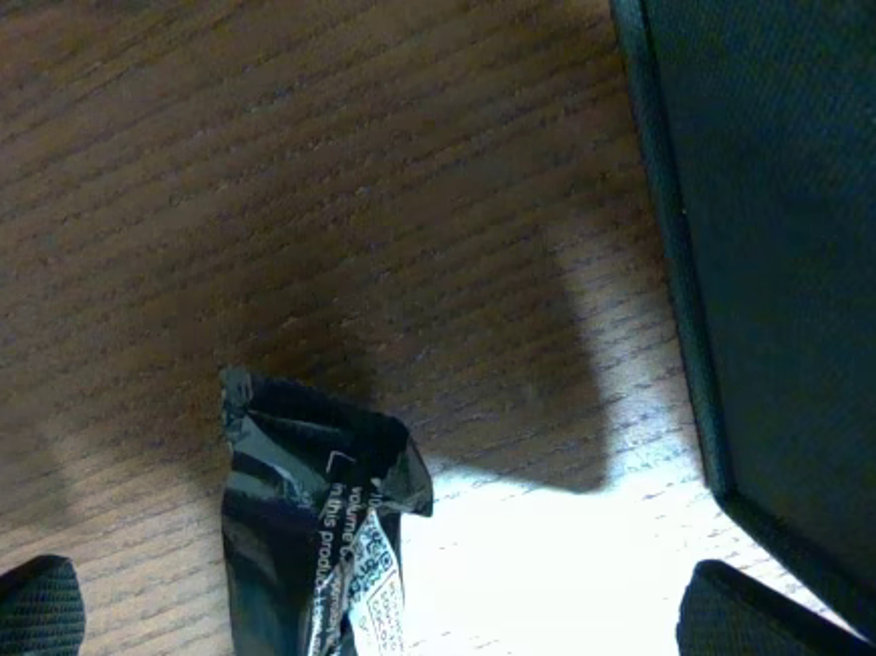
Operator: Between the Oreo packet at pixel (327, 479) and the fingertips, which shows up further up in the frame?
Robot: the Oreo packet at pixel (327, 479)
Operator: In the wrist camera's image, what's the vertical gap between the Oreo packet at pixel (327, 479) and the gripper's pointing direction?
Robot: up: 0.9 in
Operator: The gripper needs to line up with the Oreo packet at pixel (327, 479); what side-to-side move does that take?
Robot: left: 0.2 in
